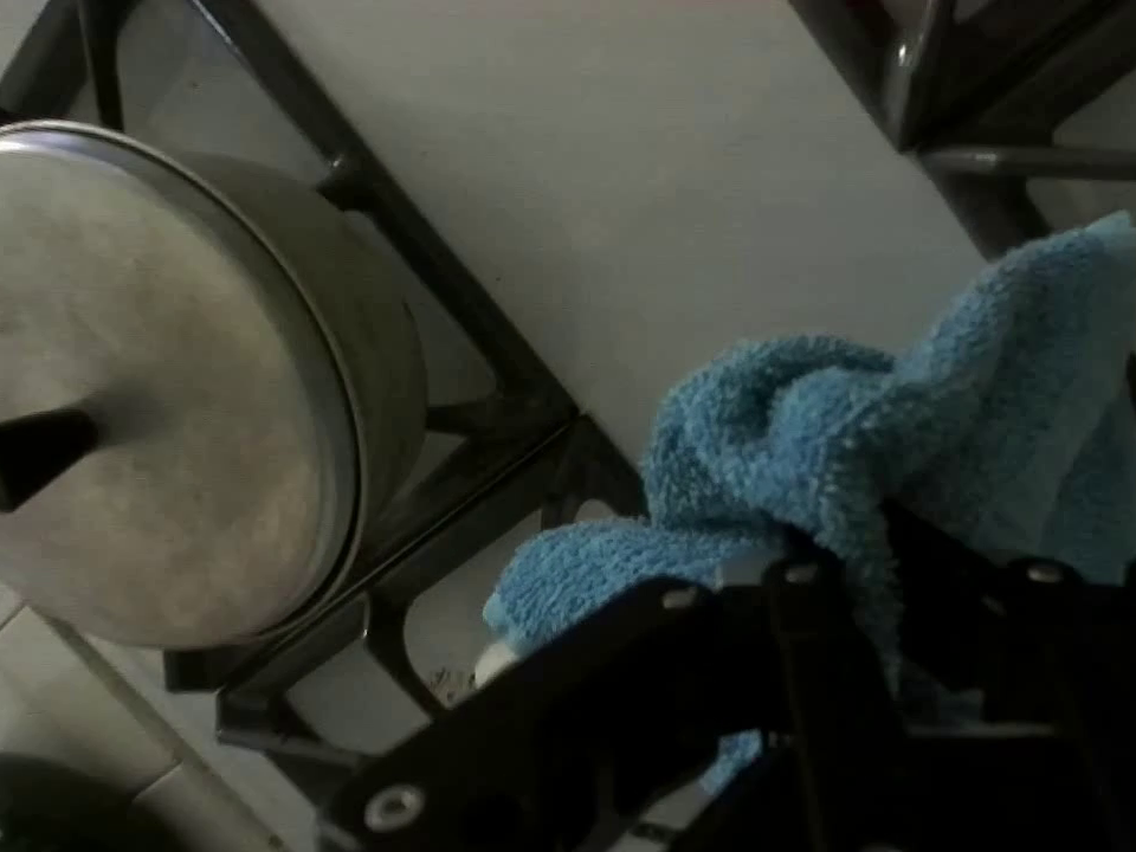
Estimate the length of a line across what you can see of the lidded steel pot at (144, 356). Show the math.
True size ~ 15.4 cm
Edge pixels: (173, 156), (173, 651)
Apparent size = 651 - 156 = 495 px
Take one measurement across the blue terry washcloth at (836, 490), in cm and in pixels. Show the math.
True size ~ 5.9 cm
Edge pixels: (782, 339), (902, 672)
Apparent size = sqrt((902 - 782)**2 + (672 - 339)**2) = 354 px
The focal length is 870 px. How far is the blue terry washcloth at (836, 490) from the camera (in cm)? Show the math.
Depth = focal length * true size / apparent size = 870 * 5.9 / 354 = 14.5 cm
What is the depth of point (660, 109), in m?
0.28
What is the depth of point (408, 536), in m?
0.36
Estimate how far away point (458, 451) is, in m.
0.34
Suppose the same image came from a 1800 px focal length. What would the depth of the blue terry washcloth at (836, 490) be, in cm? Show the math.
Depth = focal length * true size / apparent size = 1800 * 5.9 / 354 = 30.0 cm
